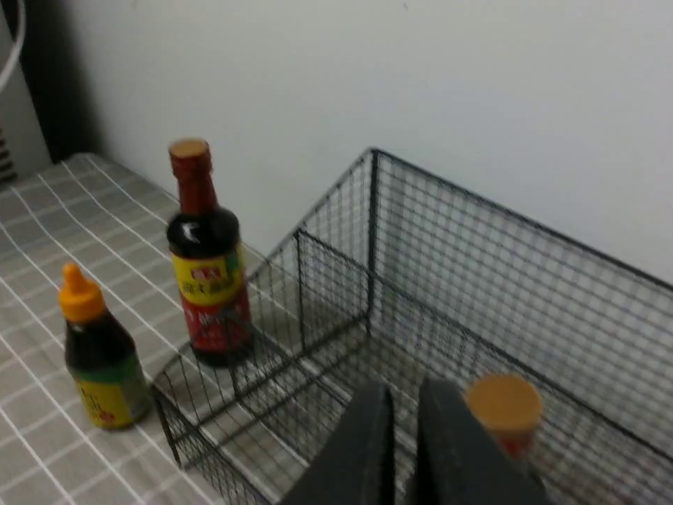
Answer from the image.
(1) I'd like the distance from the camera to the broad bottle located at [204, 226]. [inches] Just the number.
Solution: 20.4
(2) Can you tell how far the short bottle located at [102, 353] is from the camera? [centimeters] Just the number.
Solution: 49.6
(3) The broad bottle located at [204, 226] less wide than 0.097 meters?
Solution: Yes.
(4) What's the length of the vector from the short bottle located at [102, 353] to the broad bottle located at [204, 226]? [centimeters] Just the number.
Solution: 12.6
